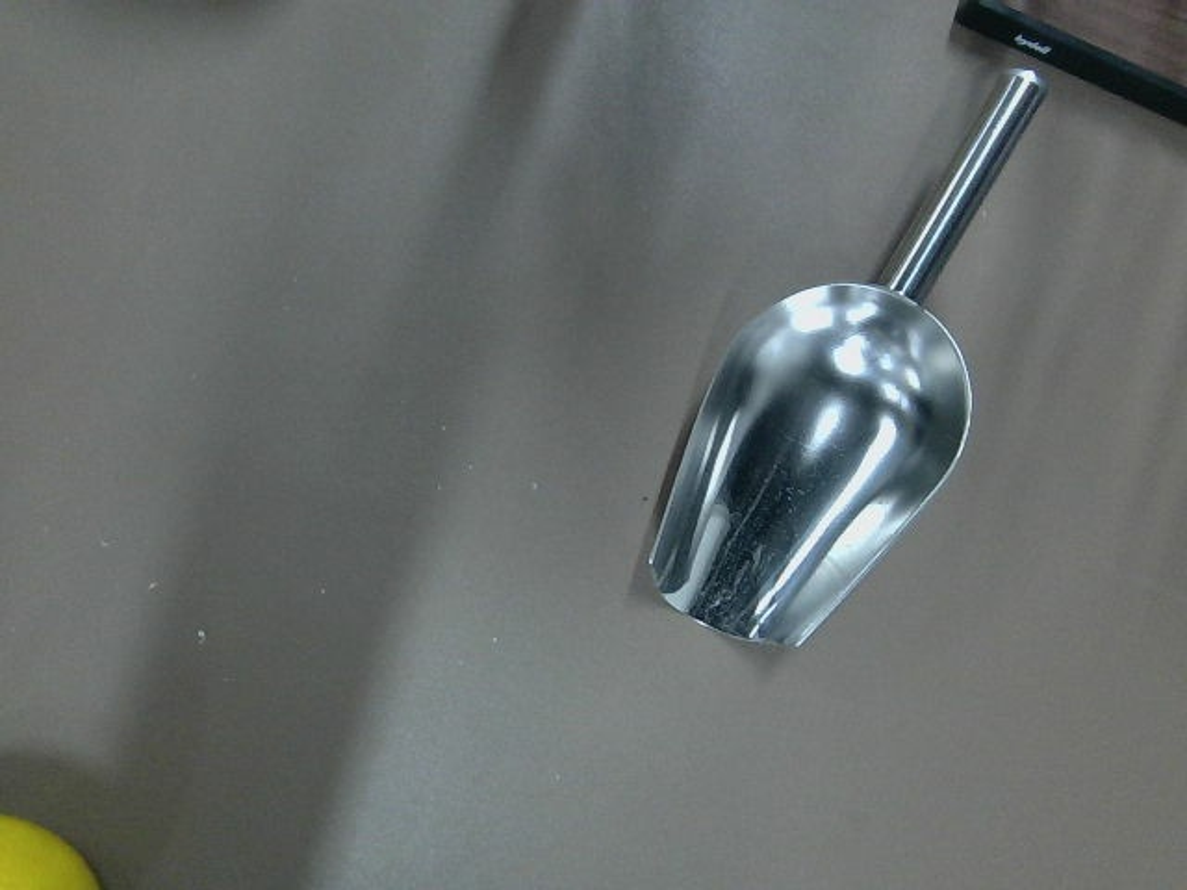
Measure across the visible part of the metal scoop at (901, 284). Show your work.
True size ≈ 23.8 cm
Endpoints: (728, 633), (1009, 70)
Size in the image = √((1009 − 728)² + (633 − 70)²) = 629 px
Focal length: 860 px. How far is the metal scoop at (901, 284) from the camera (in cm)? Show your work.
Depth = focal length × true size / size in the image = 860 × 23.8 / 629 = 32.5 cm
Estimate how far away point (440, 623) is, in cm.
34.4
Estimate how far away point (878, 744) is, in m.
0.36
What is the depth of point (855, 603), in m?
0.36
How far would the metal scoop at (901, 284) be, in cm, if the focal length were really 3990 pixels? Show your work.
Depth = focal length × true size / size in the image = 3990 × 23.8 / 629 = 151.0 cm
